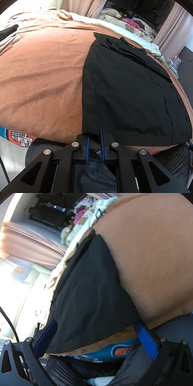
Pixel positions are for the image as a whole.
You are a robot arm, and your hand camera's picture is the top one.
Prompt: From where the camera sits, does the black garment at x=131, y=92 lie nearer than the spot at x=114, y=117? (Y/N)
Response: N

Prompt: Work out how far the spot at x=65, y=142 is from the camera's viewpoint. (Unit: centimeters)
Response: It's about 10.6 cm away.

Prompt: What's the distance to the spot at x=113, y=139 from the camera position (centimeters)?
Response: The spot at x=113, y=139 sits about 8.5 cm away.

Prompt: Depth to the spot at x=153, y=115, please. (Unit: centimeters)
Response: It's roughly 18.5 cm from the lens.

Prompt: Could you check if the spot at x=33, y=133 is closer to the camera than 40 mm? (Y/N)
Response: N

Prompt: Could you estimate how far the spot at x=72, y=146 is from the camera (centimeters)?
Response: About 7.2 cm.

